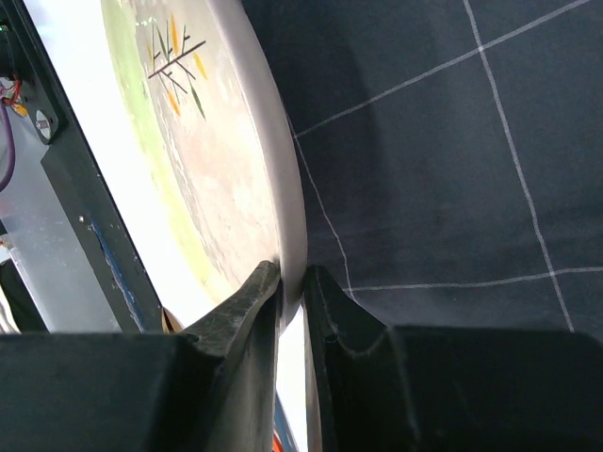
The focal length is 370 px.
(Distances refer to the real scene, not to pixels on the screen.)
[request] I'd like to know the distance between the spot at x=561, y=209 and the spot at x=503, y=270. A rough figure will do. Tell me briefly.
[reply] Roughly 3 cm.
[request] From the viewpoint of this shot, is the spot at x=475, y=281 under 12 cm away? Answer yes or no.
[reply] No.
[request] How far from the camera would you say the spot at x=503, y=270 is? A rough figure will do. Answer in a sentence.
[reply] The depth is 15 cm.
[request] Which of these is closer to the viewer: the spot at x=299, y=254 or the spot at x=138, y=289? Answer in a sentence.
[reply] The spot at x=299, y=254 sits closer.
